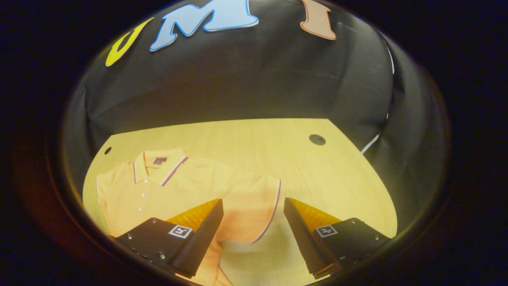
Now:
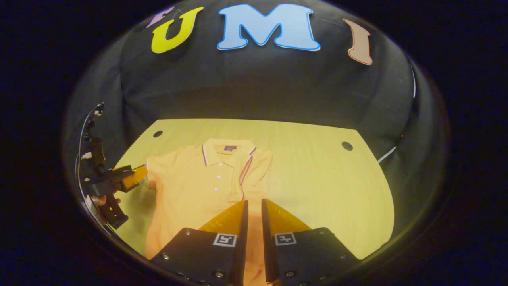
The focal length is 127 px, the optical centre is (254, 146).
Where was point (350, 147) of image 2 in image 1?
[321, 141]
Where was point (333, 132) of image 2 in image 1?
[296, 125]
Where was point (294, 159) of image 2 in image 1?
[235, 168]
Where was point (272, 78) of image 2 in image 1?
[204, 69]
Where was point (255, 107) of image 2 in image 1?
[193, 107]
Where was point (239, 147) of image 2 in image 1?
[168, 159]
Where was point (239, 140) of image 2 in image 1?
[171, 150]
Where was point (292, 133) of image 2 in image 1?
[238, 133]
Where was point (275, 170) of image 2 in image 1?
[205, 187]
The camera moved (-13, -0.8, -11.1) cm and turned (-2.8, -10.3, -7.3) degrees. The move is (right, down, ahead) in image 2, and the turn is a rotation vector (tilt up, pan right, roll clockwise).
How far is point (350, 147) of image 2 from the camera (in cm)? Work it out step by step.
Same point in image 1: (321, 141)
Lens distortion: too large to triangulate
Depth ~ 43.2 cm
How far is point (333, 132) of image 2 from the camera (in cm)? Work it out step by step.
Same point in image 1: (296, 125)
Lens distortion: too large to triangulate
Depth ~ 51.7 cm
